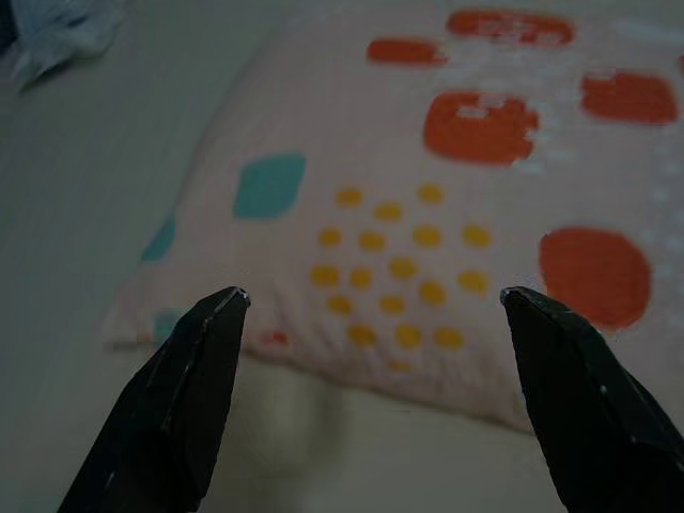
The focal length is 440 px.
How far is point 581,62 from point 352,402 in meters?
0.289

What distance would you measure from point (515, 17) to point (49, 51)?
2.232 feet

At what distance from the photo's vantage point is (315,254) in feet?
0.853

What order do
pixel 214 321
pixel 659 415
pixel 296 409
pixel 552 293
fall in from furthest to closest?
pixel 296 409 → pixel 552 293 → pixel 214 321 → pixel 659 415

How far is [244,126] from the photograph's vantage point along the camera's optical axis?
0.313 m

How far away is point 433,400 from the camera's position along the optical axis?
27.3 centimetres

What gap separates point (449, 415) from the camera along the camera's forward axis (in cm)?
30.3

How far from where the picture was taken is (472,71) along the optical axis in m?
0.299

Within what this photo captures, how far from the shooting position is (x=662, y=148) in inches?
10.24

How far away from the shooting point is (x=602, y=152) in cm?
26.0

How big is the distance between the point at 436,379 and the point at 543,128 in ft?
0.547

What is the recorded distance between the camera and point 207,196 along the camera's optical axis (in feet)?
0.975

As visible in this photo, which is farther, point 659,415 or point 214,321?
point 214,321

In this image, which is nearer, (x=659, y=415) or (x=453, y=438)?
(x=659, y=415)

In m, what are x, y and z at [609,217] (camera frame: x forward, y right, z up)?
(0.243, 0.149, 0.022)

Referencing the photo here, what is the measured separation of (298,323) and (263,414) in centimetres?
9.4

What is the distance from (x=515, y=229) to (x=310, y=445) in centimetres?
19.8

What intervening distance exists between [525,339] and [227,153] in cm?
25.9

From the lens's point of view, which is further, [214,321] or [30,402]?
[30,402]

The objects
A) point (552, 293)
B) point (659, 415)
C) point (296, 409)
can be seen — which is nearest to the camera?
point (659, 415)

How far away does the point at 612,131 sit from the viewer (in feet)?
0.875

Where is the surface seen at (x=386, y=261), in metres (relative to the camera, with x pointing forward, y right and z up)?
(0.250, 0.024, -0.003)

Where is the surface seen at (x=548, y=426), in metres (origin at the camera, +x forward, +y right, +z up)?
(0.086, 0.041, -0.034)
